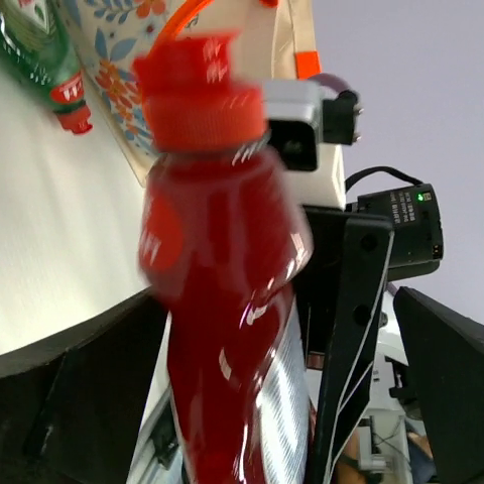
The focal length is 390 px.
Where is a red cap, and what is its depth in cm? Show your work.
Location: (73, 121)
Endpoints: (61, 126), (88, 118)
Size in pixels = sqrt((88 - 61)**2 + (126 - 118)**2) = 28 px
Physical size ~ 2.5 cm
Depth = focal length * physical size / size in pixels = 390 * 2.5 / 28 = 34.8 cm
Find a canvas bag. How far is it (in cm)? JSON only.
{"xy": [111, 30], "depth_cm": 36.8}
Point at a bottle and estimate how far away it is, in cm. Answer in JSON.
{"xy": [23, 30], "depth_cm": 29.8}
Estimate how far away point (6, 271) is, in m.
0.31
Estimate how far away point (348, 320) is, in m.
0.18
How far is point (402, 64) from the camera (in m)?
0.72
